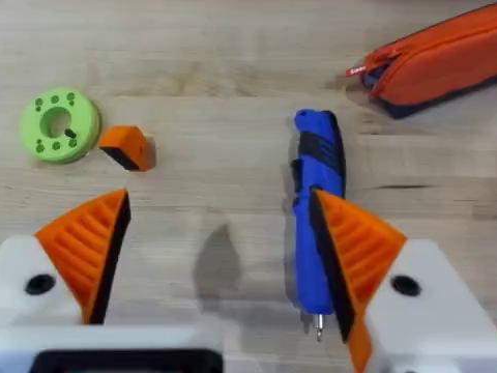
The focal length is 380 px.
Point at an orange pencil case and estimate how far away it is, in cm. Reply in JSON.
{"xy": [472, 51], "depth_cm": 34.3}
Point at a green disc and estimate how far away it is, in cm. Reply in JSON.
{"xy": [60, 148], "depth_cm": 42.2}
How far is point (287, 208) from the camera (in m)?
0.408
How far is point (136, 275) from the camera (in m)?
0.405
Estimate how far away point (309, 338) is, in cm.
37.8
